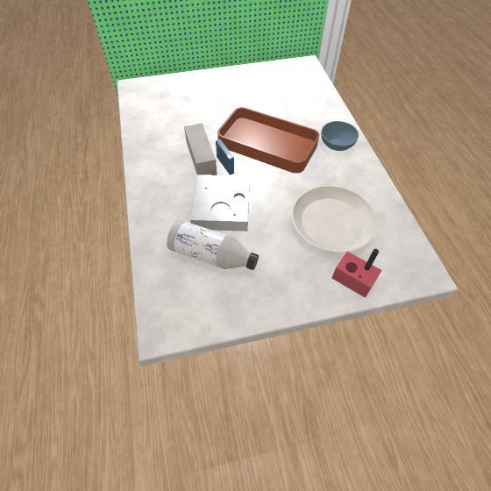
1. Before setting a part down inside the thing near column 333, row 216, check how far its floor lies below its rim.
around 0.7 in
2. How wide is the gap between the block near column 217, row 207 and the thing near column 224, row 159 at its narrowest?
around 1.2 in
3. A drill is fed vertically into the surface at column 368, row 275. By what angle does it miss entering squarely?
around 0°
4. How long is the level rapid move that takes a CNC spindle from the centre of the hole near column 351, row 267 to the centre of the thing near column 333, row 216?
around 5.0 in
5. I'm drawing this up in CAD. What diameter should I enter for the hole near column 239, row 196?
around 0.9 in
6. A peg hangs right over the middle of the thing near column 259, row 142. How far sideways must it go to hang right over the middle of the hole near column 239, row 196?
around 8.1 in
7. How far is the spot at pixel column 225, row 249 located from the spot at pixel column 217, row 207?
around 5.1 in
